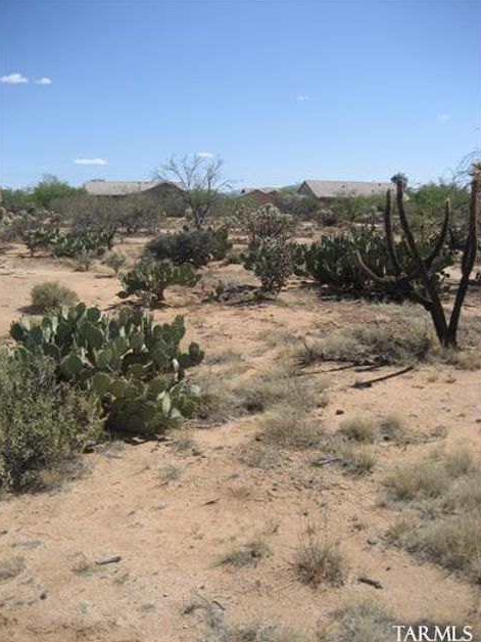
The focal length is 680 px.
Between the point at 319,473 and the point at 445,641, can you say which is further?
the point at 319,473

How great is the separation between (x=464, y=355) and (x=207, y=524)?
5.55 metres

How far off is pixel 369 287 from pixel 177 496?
1033cm

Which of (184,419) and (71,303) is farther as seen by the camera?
(71,303)

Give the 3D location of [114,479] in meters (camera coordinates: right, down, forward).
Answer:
(-1.00, 1.26, 5.38)

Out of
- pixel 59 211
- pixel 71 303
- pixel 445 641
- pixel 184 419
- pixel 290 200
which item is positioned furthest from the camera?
pixel 290 200

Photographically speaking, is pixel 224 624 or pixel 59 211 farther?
pixel 59 211

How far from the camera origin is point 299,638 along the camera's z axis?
3.31 metres

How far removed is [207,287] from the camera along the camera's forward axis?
16.3m

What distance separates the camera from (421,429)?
6.41 metres

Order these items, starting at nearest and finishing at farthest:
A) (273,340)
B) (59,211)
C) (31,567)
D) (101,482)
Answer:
(31,567), (101,482), (273,340), (59,211)

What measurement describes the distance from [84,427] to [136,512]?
1.38 m

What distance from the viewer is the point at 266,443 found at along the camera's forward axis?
19.9 feet

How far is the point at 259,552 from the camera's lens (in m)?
4.20

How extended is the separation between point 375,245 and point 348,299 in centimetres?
200

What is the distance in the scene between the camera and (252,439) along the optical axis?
6237 mm

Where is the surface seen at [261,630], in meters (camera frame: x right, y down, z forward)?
(0.11, 1.58, 3.45)

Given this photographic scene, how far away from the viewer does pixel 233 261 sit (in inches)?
848

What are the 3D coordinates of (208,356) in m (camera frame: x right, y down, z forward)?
(-0.44, 0.49, 9.48)

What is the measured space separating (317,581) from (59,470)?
2.44 metres

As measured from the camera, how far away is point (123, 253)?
24.8 meters

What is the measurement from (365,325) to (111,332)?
17.3 ft

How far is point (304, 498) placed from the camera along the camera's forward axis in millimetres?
4995
